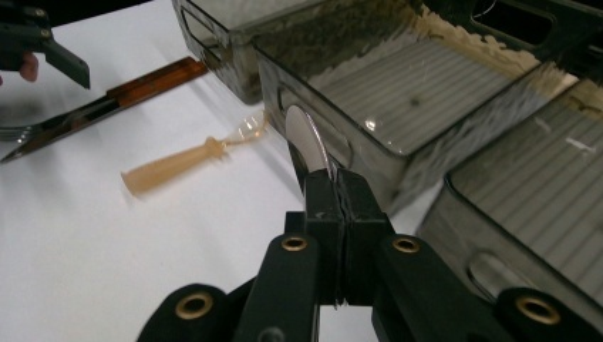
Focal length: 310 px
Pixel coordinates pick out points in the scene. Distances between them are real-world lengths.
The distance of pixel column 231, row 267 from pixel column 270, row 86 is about 13.9 centimeters.
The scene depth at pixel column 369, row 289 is 7.6 centimeters.
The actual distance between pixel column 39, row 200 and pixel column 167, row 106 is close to 13.5 centimeters.
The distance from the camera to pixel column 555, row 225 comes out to 21.7 centimeters.
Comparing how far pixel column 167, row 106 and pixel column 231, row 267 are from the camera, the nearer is pixel column 231, row 267.
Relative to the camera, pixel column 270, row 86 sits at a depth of 24.6 centimeters.
